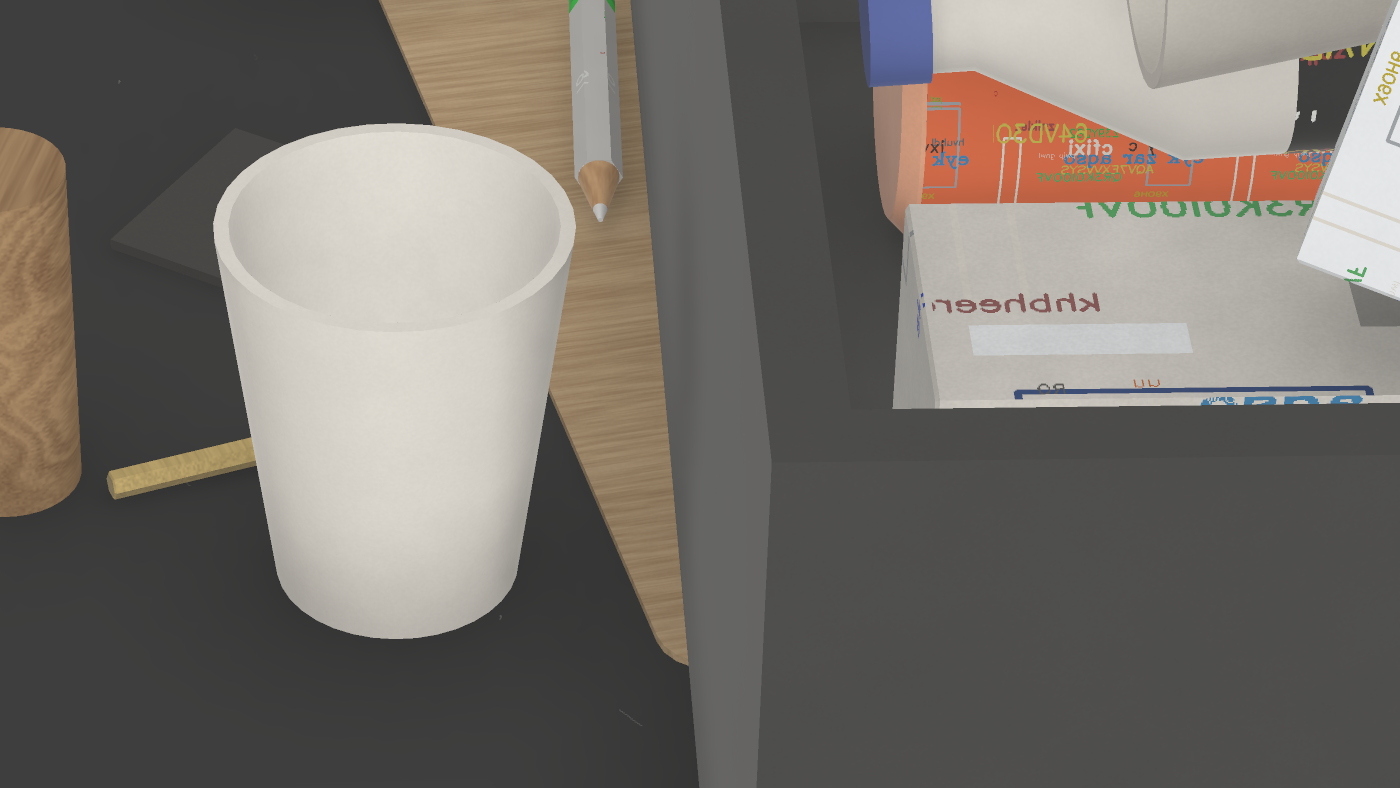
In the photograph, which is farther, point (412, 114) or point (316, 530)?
point (412, 114)

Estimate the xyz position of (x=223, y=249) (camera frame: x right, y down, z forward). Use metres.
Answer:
(-0.093, -0.028, 1.029)

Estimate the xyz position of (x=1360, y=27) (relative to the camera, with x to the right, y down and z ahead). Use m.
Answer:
(0.128, -0.071, 1.016)

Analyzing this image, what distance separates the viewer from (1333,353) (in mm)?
990

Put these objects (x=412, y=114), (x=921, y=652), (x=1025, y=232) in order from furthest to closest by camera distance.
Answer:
(x=412, y=114)
(x=1025, y=232)
(x=921, y=652)

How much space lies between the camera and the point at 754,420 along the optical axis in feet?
2.87

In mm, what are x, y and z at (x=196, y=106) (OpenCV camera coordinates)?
(-117, -67, 1221)

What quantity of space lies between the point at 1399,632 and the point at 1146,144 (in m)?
0.25

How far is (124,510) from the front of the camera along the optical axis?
1100mm

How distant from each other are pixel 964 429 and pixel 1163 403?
0.453 ft

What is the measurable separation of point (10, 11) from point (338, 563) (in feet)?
0.82

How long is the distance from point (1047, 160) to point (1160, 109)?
0.06m

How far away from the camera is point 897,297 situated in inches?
45.69

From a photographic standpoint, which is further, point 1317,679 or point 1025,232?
point 1025,232

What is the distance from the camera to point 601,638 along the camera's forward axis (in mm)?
1071

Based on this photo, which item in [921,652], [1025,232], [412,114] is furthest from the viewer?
[412,114]

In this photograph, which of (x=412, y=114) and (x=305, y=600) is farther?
(x=412, y=114)

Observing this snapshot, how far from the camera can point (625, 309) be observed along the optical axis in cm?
115.9

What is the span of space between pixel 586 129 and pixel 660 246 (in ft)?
0.20

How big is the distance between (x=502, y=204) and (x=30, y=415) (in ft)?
0.36

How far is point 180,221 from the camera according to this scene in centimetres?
118.0

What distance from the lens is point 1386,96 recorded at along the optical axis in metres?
0.95

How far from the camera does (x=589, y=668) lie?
41.85 inches
